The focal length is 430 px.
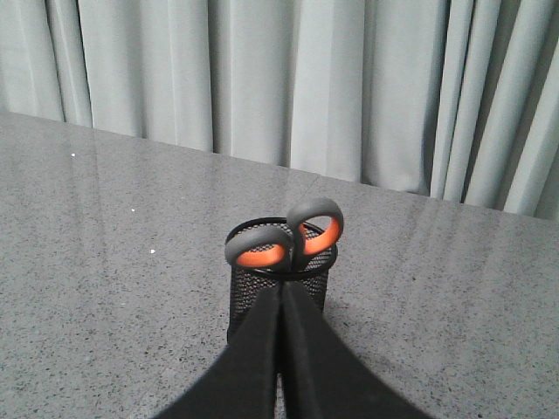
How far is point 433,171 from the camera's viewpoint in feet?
2.310

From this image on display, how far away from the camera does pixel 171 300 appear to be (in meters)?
0.406

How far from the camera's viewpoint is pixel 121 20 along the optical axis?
2.453 feet

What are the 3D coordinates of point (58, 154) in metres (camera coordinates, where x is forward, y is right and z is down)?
(0.721, -0.374, -0.076)

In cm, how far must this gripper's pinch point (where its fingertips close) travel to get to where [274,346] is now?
3.5

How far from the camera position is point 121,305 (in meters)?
0.394

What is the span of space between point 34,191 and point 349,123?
0.476 m

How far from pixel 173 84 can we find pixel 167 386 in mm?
571

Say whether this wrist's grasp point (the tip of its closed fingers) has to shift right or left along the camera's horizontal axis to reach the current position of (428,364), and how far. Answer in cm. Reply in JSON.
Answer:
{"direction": "right", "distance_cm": 12.1}

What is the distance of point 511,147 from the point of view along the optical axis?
0.672 m

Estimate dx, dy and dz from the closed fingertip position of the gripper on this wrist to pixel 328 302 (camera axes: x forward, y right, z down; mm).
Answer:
(310, 45, 70)

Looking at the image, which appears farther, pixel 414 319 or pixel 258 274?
pixel 414 319

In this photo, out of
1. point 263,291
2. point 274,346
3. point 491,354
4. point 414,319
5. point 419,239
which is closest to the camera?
point 274,346

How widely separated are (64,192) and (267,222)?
14.43 inches

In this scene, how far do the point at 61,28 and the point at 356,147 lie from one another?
57.3cm

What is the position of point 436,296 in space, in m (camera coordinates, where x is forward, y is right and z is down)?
(0.449, 0.160, 0.100)

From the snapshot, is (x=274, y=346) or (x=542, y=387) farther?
(x=542, y=387)

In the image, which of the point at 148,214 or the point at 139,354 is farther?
the point at 148,214

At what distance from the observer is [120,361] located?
0.335 meters

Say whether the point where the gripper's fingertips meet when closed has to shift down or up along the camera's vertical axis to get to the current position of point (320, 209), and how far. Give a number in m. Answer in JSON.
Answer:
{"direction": "up", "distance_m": 0.026}

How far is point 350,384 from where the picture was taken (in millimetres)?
69

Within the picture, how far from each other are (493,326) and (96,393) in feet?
1.148

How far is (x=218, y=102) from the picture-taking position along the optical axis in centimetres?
77.9

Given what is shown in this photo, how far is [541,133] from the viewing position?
627mm

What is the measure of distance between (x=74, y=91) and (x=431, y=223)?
0.695 meters

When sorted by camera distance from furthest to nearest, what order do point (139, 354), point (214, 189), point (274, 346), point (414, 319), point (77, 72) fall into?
point (77, 72), point (214, 189), point (414, 319), point (139, 354), point (274, 346)

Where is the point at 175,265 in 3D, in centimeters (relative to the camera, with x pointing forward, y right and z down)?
(45.8, -11.4, 7.0)
